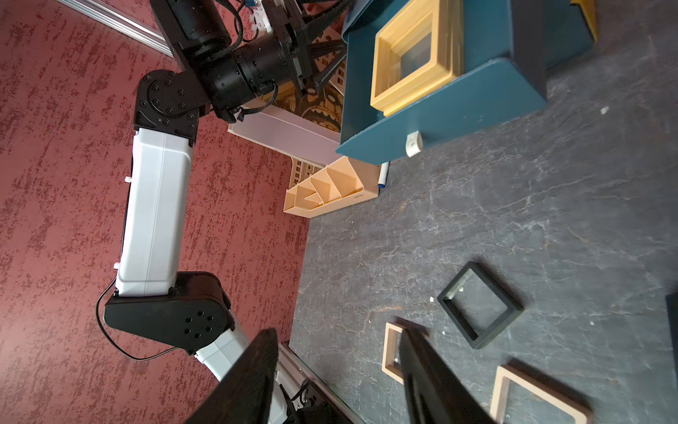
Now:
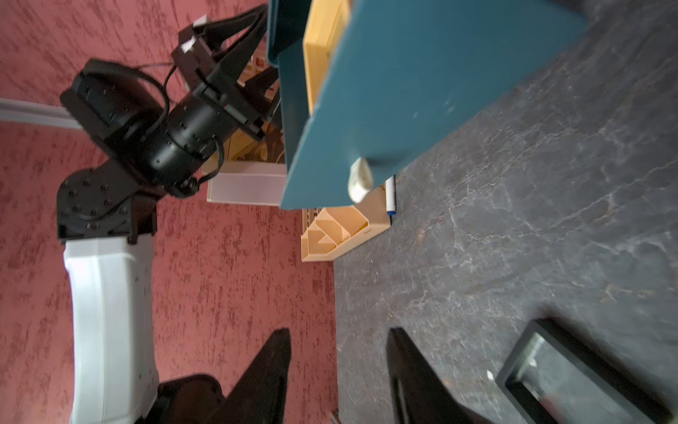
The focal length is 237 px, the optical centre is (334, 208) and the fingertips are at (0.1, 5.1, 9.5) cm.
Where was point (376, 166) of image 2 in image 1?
[424, 139]
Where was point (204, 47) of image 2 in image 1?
[296, 5]
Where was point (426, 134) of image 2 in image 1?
[463, 129]
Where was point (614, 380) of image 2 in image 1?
[502, 294]
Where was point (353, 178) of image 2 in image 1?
[410, 142]
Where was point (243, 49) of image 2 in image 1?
[325, 19]
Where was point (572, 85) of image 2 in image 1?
[528, 129]
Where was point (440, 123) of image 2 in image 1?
[472, 125]
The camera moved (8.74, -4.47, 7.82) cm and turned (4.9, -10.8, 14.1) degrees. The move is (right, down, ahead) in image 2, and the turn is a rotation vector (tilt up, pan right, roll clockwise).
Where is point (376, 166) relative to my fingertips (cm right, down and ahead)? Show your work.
Match in image 1: (424, 139)
Lens distortion: small
With the camera's turn undone = (424, 139) rotated by (-4.9, 10.8, -14.1) degrees = (457, 129)
Shift in x = 457 − 376 = 81 px
Pixels from centre = 457 − 334 = 123 px
Depth = (focal length × move right − pixels from centre × move ahead) ÷ shift = (237 × 8.74 − 123 × 7.82) ÷ 81 = (2071.38 − 961.86) ÷ 81 = 1109.52 ÷ 81 = 13.7 cm
Right of the camera = (x − centre x) × depth ÷ focal length = (376 − 334) × 13.7 ÷ 237 = 2.4 cm
Down from the camera = (y − centre y) × depth ÷ focal length = (166 − 208) × 13.7 ÷ 237 = -2.4 cm
Offset = (right, down, depth) − fingertips = (2.4, -2.4, 13.7) − (0.1, 5.1, 9.5) = (2.3, -7.5, 4.2) cm
Would closing now pinch that exact spot? no
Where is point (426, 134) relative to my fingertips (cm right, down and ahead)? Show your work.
Match in image 1: (463, 129)
Lens distortion: small
With the camera's turn undone = (463, 129) rotated by (-4.9, 10.8, -14.1) degrees = (498, 106)
Shift in x = 498 − 426 = 72 px
Pixels from centre = 498 − 334 = 164 px
Depth = (focal length × move right − pixels from centre × move ahead) ÷ shift = (237 × 8.74 − 164 × 7.82) ÷ 72 = (2071.38 − 1282.48) ÷ 72 = 788.9 ÷ 72 = 11.0 cm
Right of the camera ≈ 4.3 cm
Down from the camera ≈ -3.2 cm
Offset = (right, down, depth) − fingertips = (4.3, -3.2, 11.0) − (0.1, 5.1, 9.5) = (4.2, -8.3, 1.5) cm
Would closing now pinch that exact spot? no
